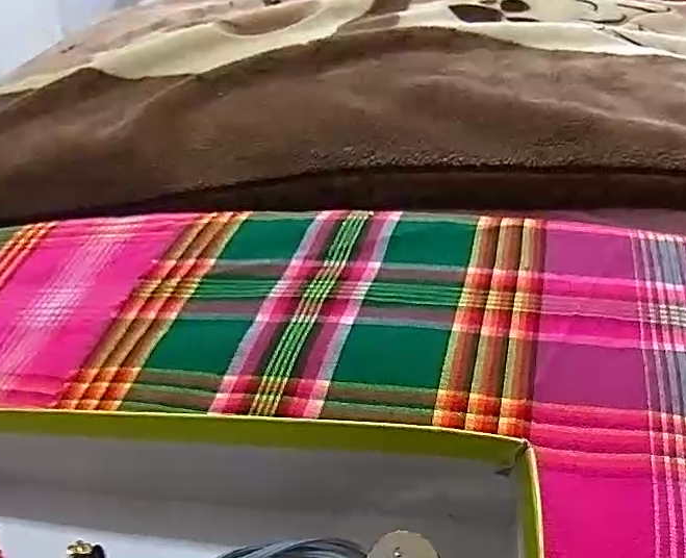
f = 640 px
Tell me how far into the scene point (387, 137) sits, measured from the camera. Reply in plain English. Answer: 59.5 cm, roughly.
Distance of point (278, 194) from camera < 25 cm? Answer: no
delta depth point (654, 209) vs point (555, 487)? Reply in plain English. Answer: It's 34.6 cm farther away.
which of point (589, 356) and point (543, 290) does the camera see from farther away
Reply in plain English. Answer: My answer is point (543, 290).
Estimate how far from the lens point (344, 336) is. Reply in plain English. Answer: Around 23.5 cm.
